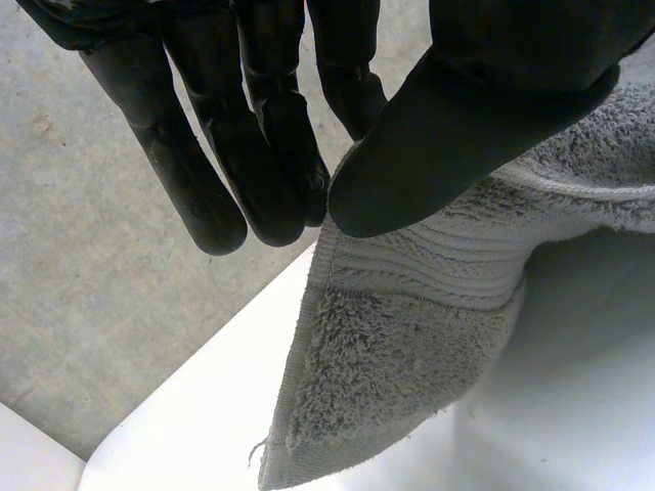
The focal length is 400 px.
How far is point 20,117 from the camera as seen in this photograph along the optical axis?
57.0 centimetres

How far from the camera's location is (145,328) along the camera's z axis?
66.0cm

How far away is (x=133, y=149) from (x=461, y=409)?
60.0 centimetres

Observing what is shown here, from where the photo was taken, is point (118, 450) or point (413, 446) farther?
point (118, 450)

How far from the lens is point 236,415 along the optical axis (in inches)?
16.31

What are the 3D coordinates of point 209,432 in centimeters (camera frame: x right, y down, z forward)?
(-12.7, 19.5, 42.4)

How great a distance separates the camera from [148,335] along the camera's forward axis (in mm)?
663

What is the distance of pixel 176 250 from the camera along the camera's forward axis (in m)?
0.67

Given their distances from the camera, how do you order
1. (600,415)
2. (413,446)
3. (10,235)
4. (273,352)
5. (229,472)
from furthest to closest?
(10,235)
(273,352)
(229,472)
(413,446)
(600,415)

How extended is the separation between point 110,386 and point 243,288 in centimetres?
26.3

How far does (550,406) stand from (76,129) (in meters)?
0.68

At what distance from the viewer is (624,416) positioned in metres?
0.18

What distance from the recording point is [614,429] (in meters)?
0.18

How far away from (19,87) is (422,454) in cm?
69.0

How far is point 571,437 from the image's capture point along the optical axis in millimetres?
189

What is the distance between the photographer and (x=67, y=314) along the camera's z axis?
2.023ft

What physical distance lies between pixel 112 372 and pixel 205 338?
0.504 feet

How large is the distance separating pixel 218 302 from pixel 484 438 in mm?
555

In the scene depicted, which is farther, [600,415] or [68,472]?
[68,472]

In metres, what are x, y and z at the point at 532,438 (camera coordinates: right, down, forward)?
(0.103, 0.096, 0.201)

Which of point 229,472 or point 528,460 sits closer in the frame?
point 528,460

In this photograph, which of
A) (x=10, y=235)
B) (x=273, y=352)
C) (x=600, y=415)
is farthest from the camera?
(x=10, y=235)

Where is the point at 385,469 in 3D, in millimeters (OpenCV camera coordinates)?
(35, 134, 243)
